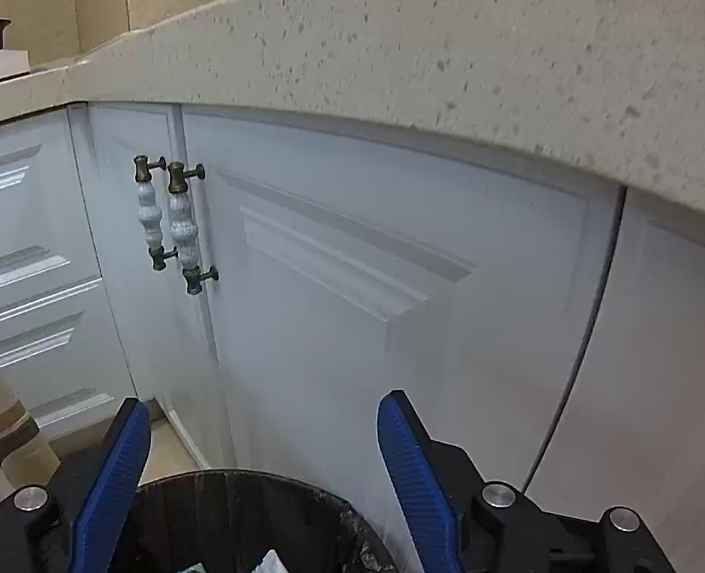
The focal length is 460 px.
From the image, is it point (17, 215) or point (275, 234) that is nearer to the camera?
point (275, 234)

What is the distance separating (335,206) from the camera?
23.7 centimetres

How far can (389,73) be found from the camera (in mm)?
141

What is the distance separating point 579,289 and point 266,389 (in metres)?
0.300

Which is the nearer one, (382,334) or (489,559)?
(489,559)

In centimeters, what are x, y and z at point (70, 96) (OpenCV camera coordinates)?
(-41.6, -29.7, 56.3)

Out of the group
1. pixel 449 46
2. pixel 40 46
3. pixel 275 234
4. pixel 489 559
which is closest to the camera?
pixel 489 559

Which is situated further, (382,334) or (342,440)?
(342,440)

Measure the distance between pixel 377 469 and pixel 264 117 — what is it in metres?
0.231

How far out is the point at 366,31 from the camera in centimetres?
14.0

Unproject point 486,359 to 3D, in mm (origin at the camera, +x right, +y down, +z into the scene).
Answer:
(59, 31, 193)

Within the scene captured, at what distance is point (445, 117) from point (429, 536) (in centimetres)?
11.3

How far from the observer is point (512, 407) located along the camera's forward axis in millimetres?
189

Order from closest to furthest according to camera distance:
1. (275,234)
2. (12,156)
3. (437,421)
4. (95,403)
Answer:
(437,421), (275,234), (12,156), (95,403)

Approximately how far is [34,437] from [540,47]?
0.637 m

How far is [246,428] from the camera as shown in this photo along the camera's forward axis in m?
0.468

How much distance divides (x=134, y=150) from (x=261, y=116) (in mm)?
276

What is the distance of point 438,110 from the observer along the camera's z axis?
133 mm

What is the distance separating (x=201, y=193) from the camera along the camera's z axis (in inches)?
14.08

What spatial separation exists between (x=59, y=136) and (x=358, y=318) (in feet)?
2.036

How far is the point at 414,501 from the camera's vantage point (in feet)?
0.282

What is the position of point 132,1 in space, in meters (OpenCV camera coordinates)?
(-0.361, -0.511, 0.633)

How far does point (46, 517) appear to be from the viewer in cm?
5.9
